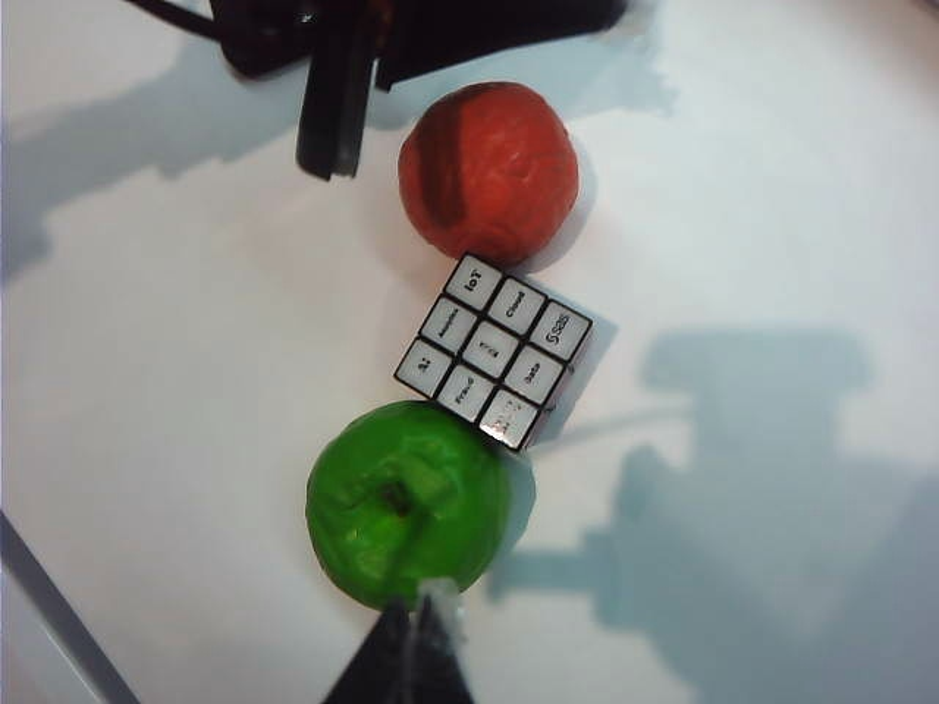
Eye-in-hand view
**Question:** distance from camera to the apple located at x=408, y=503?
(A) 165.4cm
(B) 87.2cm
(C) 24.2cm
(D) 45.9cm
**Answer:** C

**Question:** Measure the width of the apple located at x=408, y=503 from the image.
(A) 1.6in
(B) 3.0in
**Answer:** B

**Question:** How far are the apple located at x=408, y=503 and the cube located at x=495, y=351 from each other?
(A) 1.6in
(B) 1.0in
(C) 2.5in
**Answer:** C

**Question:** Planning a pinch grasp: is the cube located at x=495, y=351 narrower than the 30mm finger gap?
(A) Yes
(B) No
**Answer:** B

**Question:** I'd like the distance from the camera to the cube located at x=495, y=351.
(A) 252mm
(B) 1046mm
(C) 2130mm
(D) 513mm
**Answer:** A

